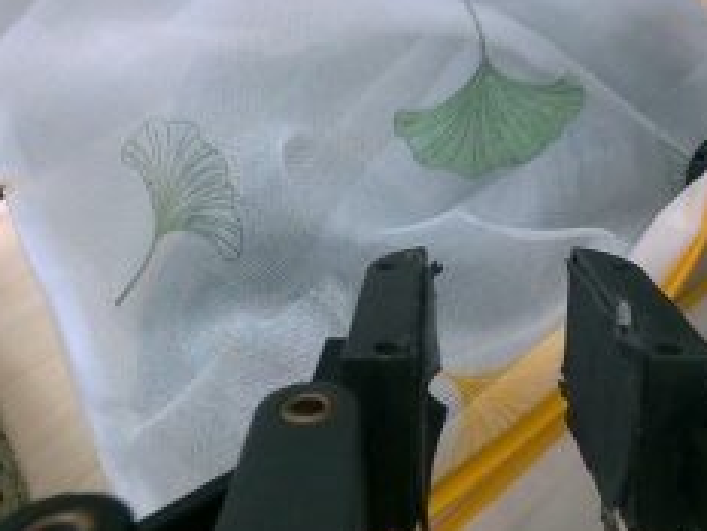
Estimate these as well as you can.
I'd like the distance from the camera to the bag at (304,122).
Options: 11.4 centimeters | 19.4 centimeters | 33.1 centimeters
19.4 centimeters

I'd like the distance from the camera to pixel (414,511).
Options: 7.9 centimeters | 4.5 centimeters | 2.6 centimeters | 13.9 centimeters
7.9 centimeters

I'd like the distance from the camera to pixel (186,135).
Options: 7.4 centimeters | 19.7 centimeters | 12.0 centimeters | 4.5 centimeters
19.7 centimeters

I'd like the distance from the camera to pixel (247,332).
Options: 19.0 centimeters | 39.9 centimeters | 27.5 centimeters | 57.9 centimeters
19.0 centimeters

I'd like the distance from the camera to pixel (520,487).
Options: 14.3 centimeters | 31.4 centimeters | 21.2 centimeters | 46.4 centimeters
21.2 centimeters

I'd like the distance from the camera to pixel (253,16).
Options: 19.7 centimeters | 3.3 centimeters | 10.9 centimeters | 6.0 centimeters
19.7 centimeters

